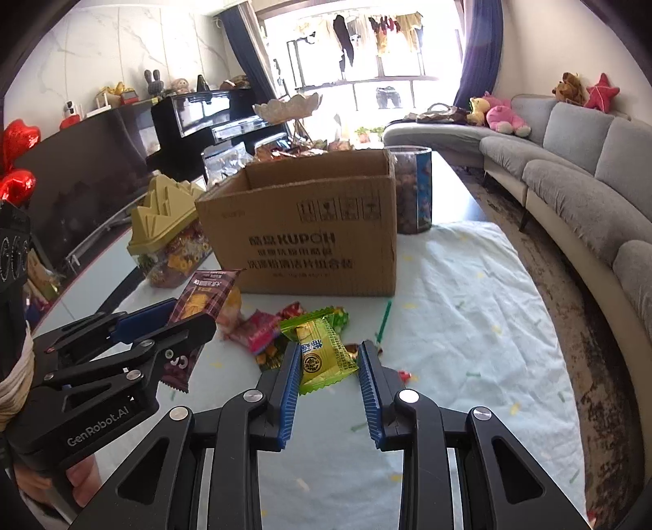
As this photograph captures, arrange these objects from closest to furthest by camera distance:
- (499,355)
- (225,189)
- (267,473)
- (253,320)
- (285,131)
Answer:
(267,473), (499,355), (253,320), (225,189), (285,131)

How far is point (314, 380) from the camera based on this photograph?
10.1 centimetres

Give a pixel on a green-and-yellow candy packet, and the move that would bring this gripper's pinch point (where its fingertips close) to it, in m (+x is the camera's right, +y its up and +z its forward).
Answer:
(326,357), offset (-0.002, 0.003, -0.023)

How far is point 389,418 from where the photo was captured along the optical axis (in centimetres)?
6.7

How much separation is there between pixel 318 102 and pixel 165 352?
2.184 feet

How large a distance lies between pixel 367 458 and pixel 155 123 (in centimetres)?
218.8

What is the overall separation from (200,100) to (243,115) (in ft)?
2.455

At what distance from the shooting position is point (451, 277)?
305 mm

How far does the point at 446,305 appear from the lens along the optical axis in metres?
0.270

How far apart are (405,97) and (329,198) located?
4196 mm

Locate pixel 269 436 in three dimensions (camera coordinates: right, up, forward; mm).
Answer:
(-17, -44, 60)

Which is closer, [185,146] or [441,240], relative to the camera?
[441,240]

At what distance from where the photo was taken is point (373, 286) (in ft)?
0.952

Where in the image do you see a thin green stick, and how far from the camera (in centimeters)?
(383, 322), 27.0 centimeters

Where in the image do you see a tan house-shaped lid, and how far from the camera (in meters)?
[163,212], 0.368 meters

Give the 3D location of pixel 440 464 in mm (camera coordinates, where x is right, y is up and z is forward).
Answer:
(27, -44, 44)

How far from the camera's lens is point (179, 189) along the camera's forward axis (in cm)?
39.4

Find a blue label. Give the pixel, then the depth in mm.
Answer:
(424, 189), 357 mm

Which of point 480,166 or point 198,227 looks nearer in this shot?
point 198,227

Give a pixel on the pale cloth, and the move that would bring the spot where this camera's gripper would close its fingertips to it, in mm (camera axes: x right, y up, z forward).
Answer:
(469, 326), offset (151, -13, 111)

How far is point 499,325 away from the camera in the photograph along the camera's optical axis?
230mm

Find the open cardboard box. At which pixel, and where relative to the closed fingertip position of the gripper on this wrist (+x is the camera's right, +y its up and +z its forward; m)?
(310, 237), offset (-0.021, 0.082, 0.130)

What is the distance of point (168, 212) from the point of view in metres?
0.370
